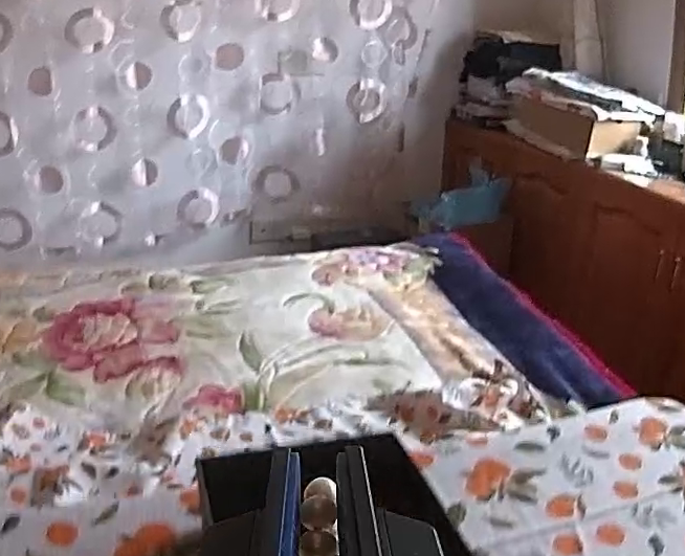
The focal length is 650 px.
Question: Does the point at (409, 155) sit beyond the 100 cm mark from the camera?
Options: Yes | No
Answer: Yes

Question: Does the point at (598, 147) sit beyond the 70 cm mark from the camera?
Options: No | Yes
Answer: Yes

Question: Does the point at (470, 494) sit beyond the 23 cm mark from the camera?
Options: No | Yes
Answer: Yes

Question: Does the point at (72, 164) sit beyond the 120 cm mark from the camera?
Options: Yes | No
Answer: Yes

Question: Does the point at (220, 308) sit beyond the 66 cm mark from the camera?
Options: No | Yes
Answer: Yes

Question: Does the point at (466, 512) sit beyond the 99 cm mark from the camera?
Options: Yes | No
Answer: No

